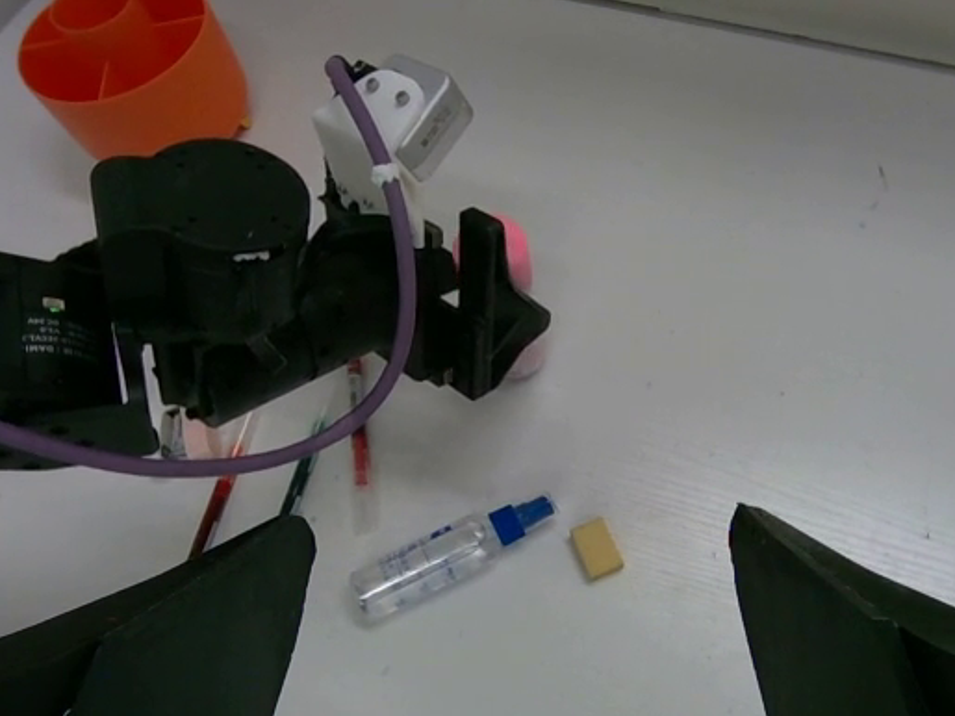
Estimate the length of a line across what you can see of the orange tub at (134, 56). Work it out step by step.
Real size ≈ 15.3 cm
Edge pixels: (21, 76), (236, 57)
Size in pixels = √((236 - 21)² + (76 - 57)²) = 216 px
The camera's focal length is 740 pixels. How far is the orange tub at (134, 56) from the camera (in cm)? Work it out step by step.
Depth = focal length × real size / size in pixels = 740 × 15.3 / 216 = 52.4 cm
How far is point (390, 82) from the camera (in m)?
0.307
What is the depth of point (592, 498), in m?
0.466
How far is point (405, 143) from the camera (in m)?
0.305
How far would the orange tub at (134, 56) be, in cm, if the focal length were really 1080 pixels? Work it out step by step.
Depth = focal length × real size / size in pixels = 1080 × 15.3 / 216 = 76.5 cm
